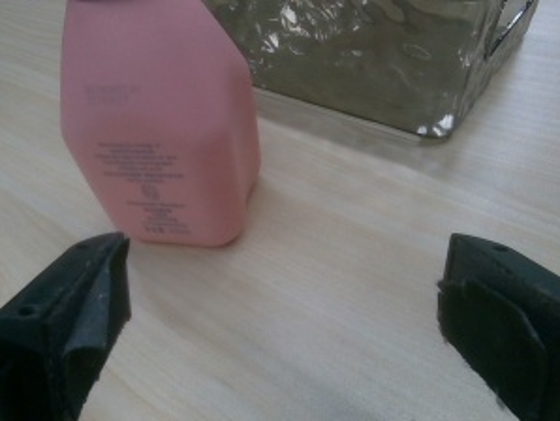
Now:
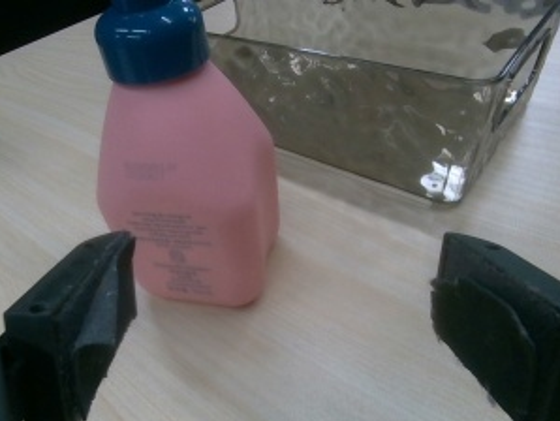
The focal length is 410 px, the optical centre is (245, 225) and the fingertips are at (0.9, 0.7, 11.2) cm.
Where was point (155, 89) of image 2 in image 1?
[112, 1]
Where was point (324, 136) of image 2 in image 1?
[308, 73]
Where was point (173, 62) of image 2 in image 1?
out of view
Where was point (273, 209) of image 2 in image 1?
[252, 145]
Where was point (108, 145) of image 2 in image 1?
[67, 68]
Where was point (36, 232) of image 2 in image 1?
[12, 182]
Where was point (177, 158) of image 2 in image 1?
[141, 79]
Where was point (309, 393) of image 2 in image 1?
[290, 329]
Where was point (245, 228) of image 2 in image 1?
[218, 158]
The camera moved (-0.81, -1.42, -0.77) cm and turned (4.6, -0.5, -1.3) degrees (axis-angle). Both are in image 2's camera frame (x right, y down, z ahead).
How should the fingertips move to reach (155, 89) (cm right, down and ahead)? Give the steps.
Same point in image 1: (112, 1)
Lens distortion: small
With the camera's turn undone = (112, 1) rotated by (-4.6, 0.5, 1.3) degrees = (126, 40)
Shift in y = 40 - 89 = -49 px
Pixels from centre = 40 - 225 = -185 px
Depth = (focal length * move down - pixels from centre * move ahead) / shift = (410 * (-1.42) - (-185) * (-0.77)) / (-49) = (-582.2 - 142.45) / (-49) = -724.65 / (-49) = 14.8 cm
Right of the camera = (x - centre x) * depth / focal length = (155 - 245) * 14.8 / 410 = -3.2 cm
Down from the camera = (y - centre y) * depth / focal length = (89 - 225) * 14.8 / 410 = -4.9 cm
From the fingertips = (right, down, depth) - fingertips = (-3.2, -4.9, 14.8) - (0.9, 0.7, 11.2) = (-4.1, -5.6, 3.6) cm
Would the fingertips close on that exact spot? no
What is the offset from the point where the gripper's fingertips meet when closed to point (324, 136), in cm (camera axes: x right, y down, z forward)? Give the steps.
Same point in image 1: (308, 73)
Lens distortion: small
With the camera's turn undone = (308, 73) rotated by (-4.6, 0.5, 1.3) degrees = (313, 111)
Shift in y = 111 - 136 = -25 px
Pixels from centre = 111 - 225 = -114 px
Depth = (focal length * move down - pixels from centre * move ahead) / shift = (410 * (-1.42) - (-114) * (-0.77)) / (-25) = (-582.2 - 87.78) / (-25) = -669.98 / (-25) = 26.8 cm
Right of the camera = (x - centre x) * depth / focal length = (324 - 245) * 26.8 / 410 = 5.2 cm
Down from the camera = (y - centre y) * depth / focal length = (136 - 225) * 26.8 / 410 = -5.8 cm
From the fingertips = (right, down, depth) - fingertips = (5.2, -5.8, 26.8) - (0.9, 0.7, 11.2) = (4.3, -6.5, 15.6) cm
Would the fingertips close on that exact spot? no
